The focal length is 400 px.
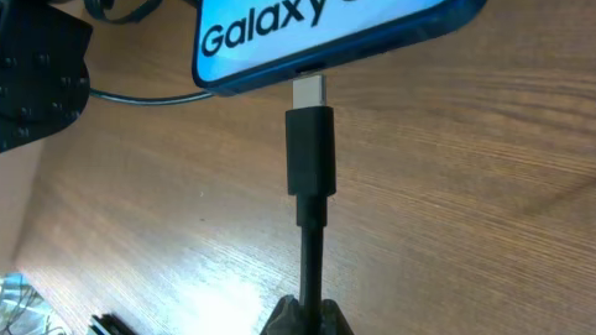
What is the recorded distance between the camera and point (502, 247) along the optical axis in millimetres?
264

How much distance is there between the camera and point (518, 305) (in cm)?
25.1

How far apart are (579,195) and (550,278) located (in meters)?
0.055

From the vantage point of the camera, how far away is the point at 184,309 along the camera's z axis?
445 millimetres

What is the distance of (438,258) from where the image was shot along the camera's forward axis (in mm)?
288

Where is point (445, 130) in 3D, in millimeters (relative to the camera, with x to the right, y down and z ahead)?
(114, -28, 303)

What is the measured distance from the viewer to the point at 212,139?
471 mm

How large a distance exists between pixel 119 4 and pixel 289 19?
70.3cm

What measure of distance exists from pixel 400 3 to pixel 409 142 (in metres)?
0.255

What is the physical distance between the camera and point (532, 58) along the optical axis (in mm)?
274

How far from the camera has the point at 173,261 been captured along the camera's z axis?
472 mm

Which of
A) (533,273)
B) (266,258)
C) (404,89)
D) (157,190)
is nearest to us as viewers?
(533,273)

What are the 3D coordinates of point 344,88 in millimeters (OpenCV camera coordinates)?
(43, -73, 369)

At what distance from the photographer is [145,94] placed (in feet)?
1.901

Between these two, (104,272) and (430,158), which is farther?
(104,272)

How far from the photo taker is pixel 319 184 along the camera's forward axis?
91 millimetres

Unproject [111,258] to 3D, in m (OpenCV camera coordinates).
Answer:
(-0.252, 0.125, 0.553)

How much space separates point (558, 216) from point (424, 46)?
16.5cm

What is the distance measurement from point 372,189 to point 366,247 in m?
0.048

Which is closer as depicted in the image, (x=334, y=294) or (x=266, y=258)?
(x=334, y=294)

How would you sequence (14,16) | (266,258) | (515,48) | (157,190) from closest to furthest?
(14,16) → (515,48) → (266,258) → (157,190)

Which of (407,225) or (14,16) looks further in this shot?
(407,225)

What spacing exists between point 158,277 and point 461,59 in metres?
0.404
